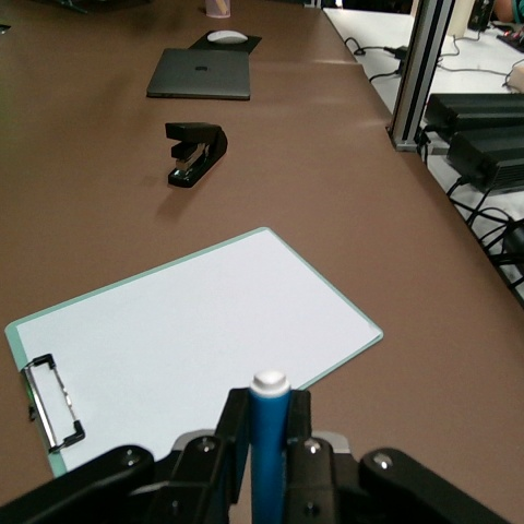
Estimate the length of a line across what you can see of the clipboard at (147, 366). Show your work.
Real span: about 31.0 cm
Opposite edges: (31, 411), (340, 293)
Apparent span = sqrt((340 - 31)^2 + (411 - 293)^2) = 331 px
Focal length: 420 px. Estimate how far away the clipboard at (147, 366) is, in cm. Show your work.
Depth = focal length * real span / apparent span = 420 * 31.0 / 331 = 39.3 cm
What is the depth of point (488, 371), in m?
0.418
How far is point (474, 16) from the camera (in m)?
1.666
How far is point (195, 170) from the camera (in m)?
0.634
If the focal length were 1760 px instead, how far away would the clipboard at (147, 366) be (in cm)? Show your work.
Depth = focal length * real span / apparent span = 1760 * 31.0 / 331 = 164.8 cm
